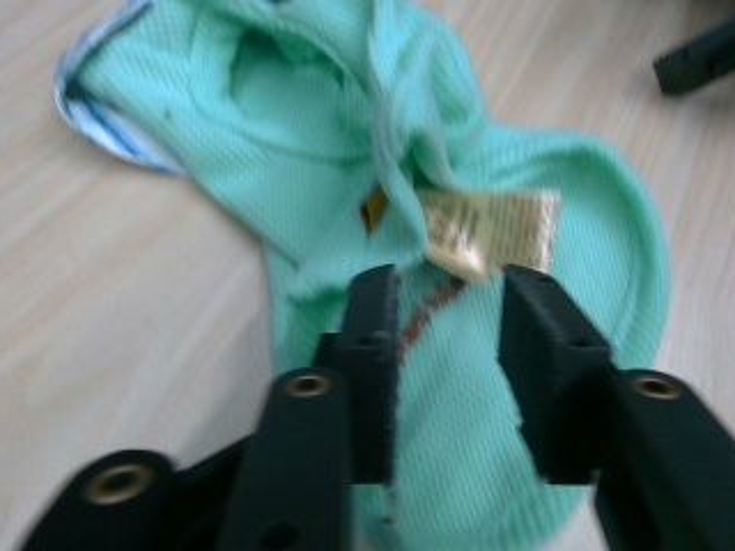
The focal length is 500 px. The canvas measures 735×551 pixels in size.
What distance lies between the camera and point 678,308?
0.536ft

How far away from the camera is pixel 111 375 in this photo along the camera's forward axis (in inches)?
5.66

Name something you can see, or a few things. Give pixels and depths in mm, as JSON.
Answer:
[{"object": "yellow label", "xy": [488, 230], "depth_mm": 143}]

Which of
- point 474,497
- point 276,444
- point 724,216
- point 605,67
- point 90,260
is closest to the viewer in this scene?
point 276,444

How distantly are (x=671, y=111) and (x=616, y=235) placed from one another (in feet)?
0.259

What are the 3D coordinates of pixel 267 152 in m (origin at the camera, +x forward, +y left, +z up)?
(0.175, 0.034, 0.042)

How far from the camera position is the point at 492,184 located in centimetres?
17.0

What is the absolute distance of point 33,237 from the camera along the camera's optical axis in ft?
0.531

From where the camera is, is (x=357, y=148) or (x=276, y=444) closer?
(x=276, y=444)

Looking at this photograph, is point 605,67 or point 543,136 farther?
point 605,67

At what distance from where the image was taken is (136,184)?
0.567 ft

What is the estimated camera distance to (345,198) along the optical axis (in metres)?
0.165

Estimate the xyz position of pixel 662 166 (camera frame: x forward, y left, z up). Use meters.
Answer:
(0.192, -0.120, 0.044)

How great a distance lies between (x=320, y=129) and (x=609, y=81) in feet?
0.437

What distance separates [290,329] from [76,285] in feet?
0.232

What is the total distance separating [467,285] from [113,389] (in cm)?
10.8

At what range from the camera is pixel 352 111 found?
0.175 metres

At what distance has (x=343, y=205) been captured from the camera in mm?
164
